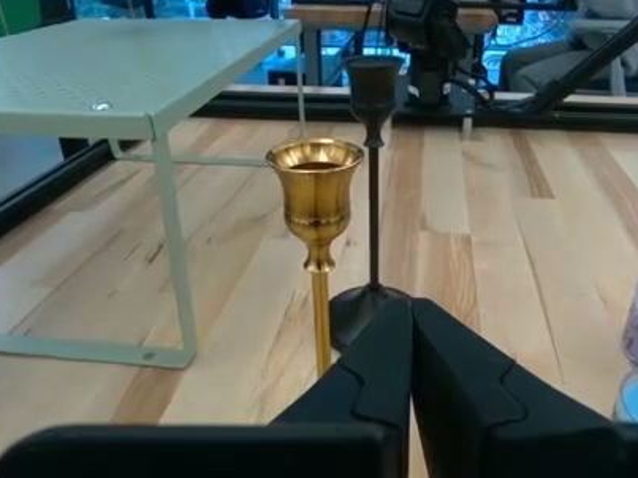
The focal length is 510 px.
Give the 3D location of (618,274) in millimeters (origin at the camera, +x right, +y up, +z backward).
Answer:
(234, -28, -380)

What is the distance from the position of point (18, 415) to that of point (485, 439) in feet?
1.025

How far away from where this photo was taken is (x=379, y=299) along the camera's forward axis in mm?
342

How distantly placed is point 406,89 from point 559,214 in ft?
1.110

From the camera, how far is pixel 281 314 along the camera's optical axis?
363 millimetres

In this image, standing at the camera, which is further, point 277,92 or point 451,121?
point 277,92

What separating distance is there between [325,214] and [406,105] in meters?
0.578

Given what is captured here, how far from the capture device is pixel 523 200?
0.495m

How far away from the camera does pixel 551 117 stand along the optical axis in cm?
66.9

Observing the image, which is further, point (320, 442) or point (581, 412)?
point (581, 412)

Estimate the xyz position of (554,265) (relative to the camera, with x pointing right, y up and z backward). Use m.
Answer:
(0.190, -0.021, -0.396)

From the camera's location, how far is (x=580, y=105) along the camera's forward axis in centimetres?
69.4

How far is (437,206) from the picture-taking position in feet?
1.620

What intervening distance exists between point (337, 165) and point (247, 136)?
1.749 ft

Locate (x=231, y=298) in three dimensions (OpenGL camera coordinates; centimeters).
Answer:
(-6.3, -4.3, -38.3)

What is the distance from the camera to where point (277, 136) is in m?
0.688

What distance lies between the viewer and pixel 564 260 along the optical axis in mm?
402

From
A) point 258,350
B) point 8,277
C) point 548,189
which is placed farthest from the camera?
point 548,189

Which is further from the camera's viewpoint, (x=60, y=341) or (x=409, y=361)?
(x=60, y=341)

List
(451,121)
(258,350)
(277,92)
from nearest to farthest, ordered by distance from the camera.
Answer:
(258,350) → (451,121) → (277,92)

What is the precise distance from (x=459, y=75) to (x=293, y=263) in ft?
1.410

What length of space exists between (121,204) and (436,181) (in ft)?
1.064

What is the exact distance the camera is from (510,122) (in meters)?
0.685
